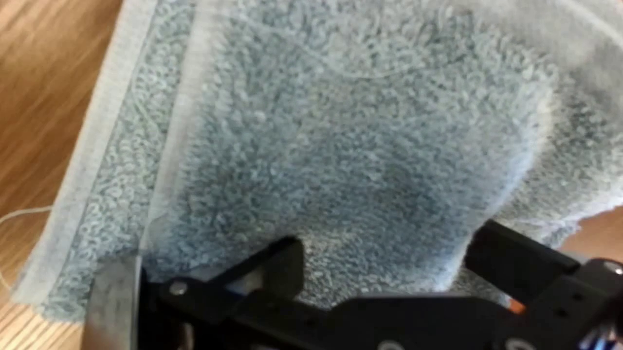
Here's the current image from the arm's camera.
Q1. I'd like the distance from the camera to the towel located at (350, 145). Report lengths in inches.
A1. 4.6 inches

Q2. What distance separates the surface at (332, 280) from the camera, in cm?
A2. 14.0 centimeters

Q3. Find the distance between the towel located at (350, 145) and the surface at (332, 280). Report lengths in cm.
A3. 5.7 centimeters

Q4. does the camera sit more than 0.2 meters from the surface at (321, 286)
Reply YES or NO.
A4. NO

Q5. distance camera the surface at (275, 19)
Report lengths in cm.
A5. 9.9 centimeters

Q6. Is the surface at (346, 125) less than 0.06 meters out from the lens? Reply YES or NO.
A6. NO

